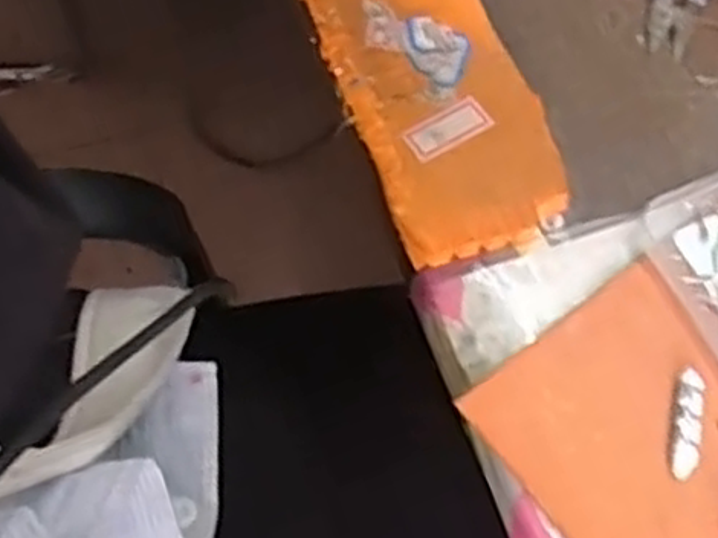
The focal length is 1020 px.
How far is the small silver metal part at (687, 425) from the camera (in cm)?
34.0
